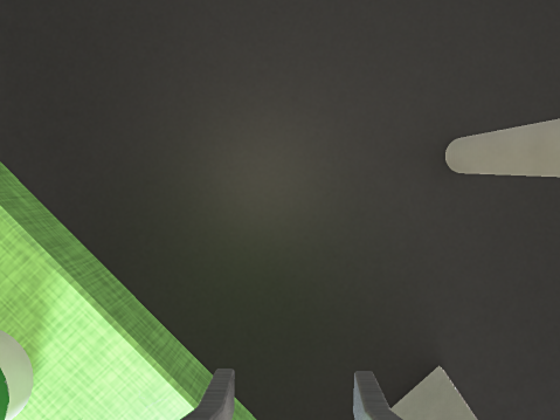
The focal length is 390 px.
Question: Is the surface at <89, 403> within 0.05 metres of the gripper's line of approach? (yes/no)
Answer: No.

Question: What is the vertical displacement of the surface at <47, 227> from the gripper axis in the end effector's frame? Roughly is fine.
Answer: Up by 0.07 metres.

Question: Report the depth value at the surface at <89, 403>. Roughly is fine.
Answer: 0.18 metres.

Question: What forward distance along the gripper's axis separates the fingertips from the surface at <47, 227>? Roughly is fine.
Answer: 0.03 metres.

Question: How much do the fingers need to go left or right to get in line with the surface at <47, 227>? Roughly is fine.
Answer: Left by 0.12 metres.

